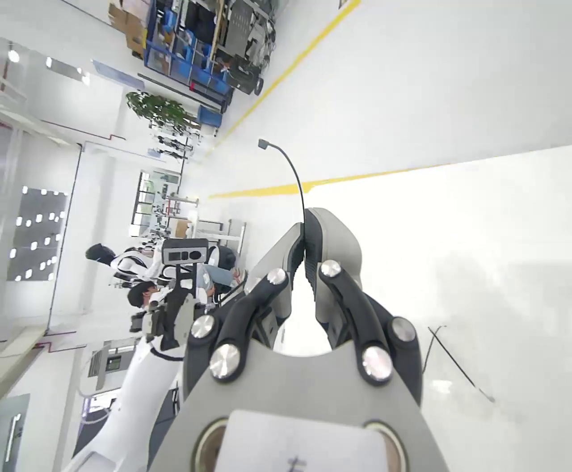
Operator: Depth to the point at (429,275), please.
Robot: 306 mm
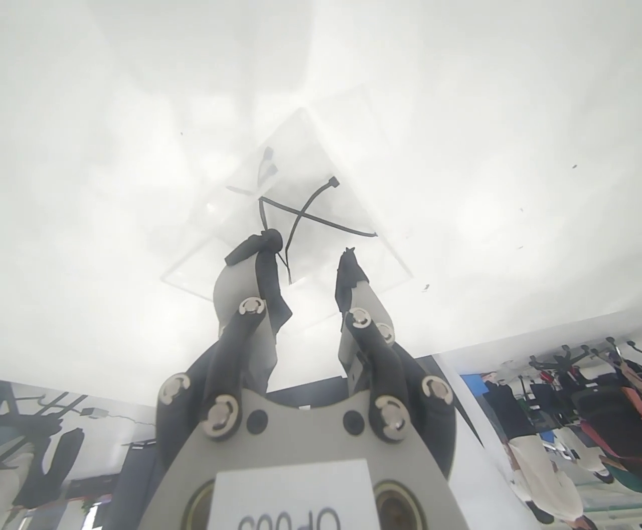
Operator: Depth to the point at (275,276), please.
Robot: 112 mm
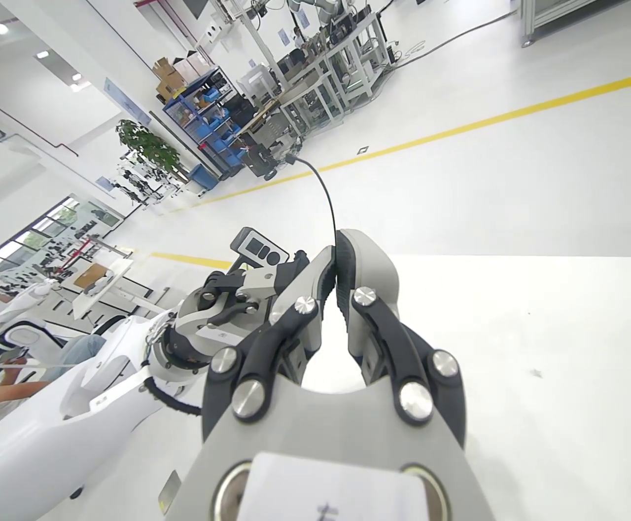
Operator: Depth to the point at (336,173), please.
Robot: 2492 mm
